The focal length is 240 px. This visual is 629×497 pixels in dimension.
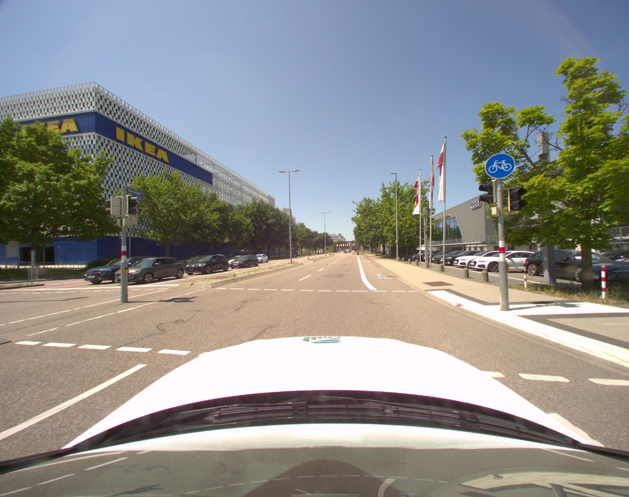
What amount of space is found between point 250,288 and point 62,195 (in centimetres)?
2481

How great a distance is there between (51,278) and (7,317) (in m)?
21.6

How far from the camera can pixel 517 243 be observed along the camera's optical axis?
27.1 ft

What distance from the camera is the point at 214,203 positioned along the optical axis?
4126 cm

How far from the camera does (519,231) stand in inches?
308

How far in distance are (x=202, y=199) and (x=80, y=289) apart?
31.2 m

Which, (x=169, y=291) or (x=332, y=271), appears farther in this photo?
(x=332, y=271)

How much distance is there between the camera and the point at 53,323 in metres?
5.07

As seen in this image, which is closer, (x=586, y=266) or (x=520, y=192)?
(x=520, y=192)

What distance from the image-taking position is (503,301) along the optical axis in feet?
20.7

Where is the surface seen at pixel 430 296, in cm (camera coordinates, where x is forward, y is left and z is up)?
(756, -357, -158)

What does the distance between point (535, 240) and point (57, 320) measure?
42.1ft

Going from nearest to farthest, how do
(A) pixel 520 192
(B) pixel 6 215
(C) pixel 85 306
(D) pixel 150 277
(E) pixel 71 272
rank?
(A) pixel 520 192 < (C) pixel 85 306 < (D) pixel 150 277 < (B) pixel 6 215 < (E) pixel 71 272

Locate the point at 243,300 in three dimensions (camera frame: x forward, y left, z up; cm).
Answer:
(741, 239, -165)

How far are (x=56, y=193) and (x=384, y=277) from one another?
30.1 m

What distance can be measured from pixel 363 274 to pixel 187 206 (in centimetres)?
2742

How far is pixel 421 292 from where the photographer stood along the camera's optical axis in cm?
850

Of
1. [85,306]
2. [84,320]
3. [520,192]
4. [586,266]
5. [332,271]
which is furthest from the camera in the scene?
[332,271]

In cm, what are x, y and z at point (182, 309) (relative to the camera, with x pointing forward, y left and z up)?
(630, 366, -165)

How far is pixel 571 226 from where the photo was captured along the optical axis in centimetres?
611

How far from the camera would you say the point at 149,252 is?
4708cm

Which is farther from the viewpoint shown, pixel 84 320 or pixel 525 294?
pixel 525 294

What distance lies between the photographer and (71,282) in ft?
55.6
